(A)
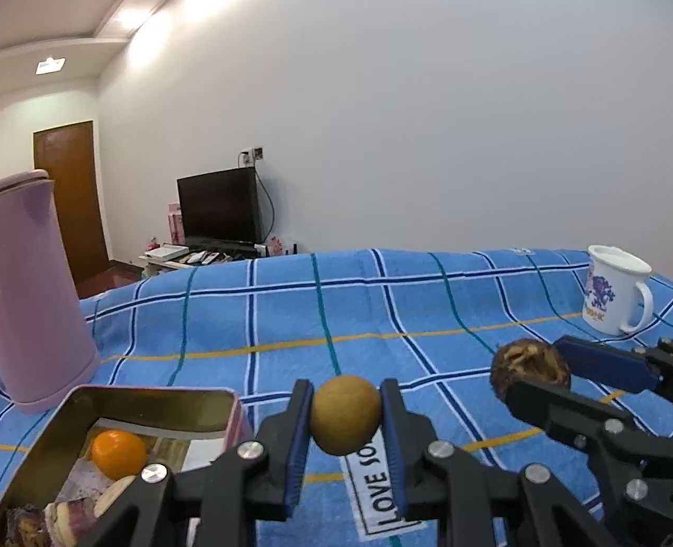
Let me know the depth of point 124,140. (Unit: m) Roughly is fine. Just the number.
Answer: 2.6
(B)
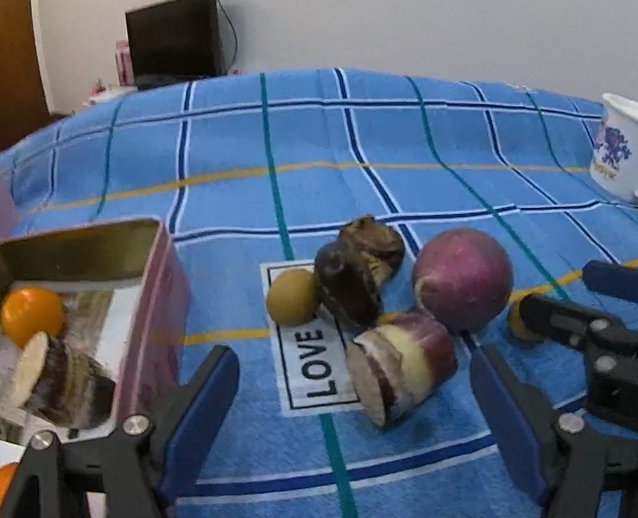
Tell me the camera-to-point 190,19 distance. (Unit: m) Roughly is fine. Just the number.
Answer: 1.4
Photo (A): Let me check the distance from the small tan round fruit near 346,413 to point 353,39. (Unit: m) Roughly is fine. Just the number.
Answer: 1.7
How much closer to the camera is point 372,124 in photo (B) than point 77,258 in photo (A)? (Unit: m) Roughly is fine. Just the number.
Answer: 2.8
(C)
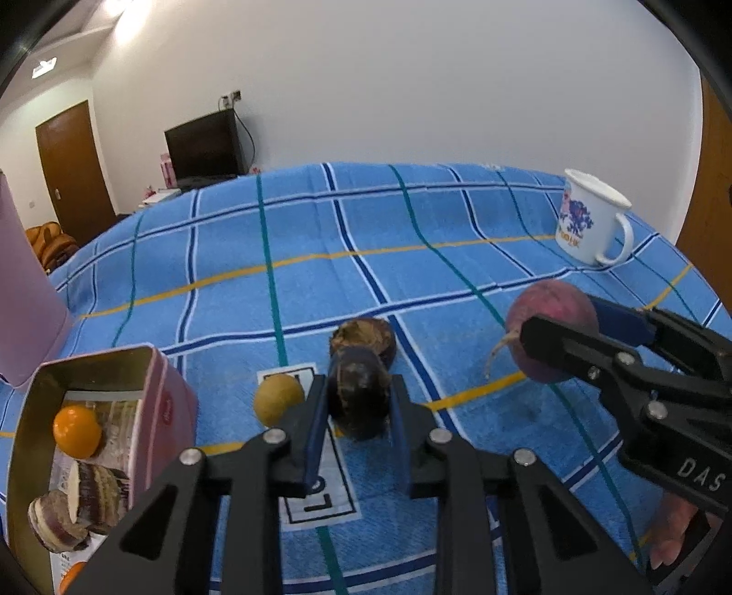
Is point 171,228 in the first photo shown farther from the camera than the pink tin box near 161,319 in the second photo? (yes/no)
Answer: yes
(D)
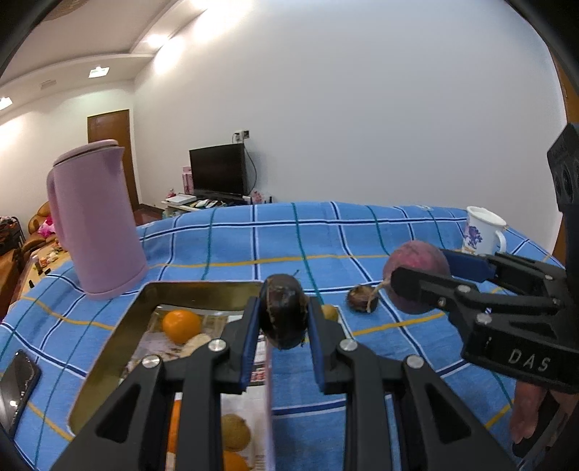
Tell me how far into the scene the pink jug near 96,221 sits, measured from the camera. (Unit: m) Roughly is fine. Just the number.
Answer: 0.2
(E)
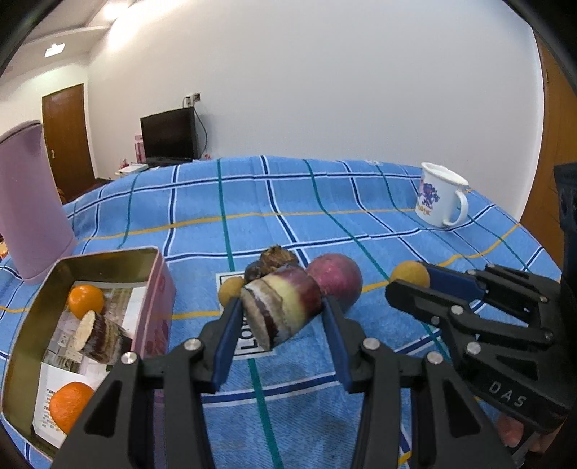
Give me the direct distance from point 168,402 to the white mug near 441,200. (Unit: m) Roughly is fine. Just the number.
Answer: 0.4
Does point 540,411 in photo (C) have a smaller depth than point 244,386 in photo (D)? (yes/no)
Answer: no
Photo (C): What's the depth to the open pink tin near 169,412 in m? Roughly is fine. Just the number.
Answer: 0.1
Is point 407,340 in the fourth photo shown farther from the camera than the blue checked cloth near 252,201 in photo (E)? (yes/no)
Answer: no
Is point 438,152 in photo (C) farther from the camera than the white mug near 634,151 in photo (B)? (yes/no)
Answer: yes
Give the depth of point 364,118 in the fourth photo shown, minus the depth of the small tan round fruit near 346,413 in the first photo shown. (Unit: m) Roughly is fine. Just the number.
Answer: 1.0
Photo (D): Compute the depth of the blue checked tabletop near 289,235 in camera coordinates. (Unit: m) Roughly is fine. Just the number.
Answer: 0.4
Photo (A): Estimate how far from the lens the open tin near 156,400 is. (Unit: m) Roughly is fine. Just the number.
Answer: 0.2
